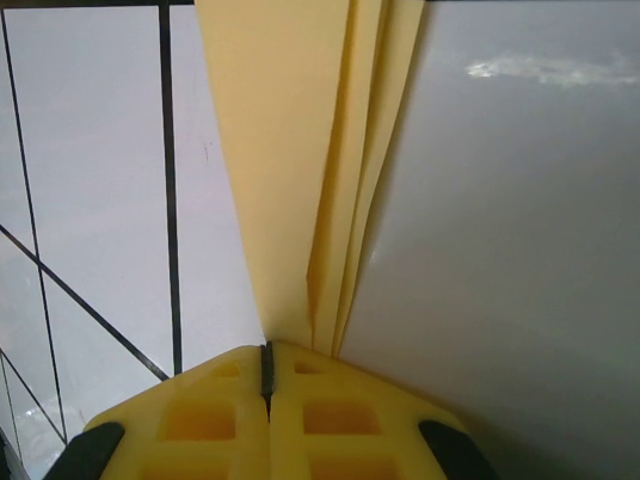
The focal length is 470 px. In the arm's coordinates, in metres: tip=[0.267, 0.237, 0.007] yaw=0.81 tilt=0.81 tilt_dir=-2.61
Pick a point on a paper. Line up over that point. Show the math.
Paper: pixel (284, 87)
Where the gripper would land: (281, 365)
Error right in the image ≈ 0.007 m
Error up in the image ≈ 0.055 m
Image right, in the arm's axes = (cos(yaw), sin(yaw)) = (cos(0.81), sin(0.81)) = (0.689, 0.724)
Image up, in the arm's axes = (-sin(yaw), cos(yaw)) = (-0.724, 0.689)
Move = error right · image right + error up · image up = 0.007 · (0.689, 0.724) + 0.055 · (-0.724, 0.689) = (-0.035, 0.043) m
Goal = tip + move = (0.267, 0.237) + (-0.035, 0.043) = (0.232, 0.280) m
Length of the move = √((-0.035)² + 0.043²) = 0.055 m
Lined up before the move (within 0.02 m)? 0.055 ≥ 0.02, so no
